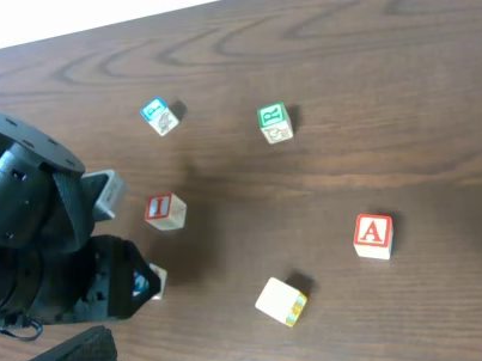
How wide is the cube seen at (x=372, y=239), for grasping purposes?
about 0.03 meters
